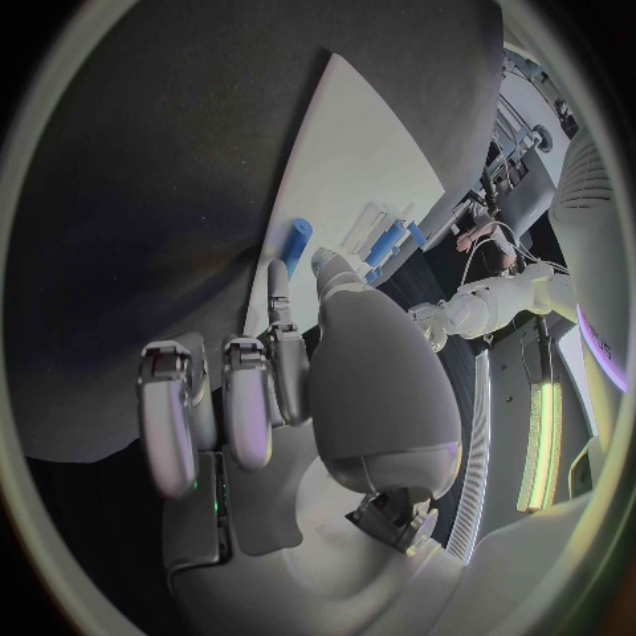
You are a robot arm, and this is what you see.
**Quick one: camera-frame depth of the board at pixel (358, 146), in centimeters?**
9.7 centimeters

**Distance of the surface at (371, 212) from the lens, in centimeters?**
16.7 centimeters

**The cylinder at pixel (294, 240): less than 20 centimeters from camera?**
yep

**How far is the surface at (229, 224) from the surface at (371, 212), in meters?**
0.140 meters

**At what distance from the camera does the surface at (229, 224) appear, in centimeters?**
9.2 centimeters

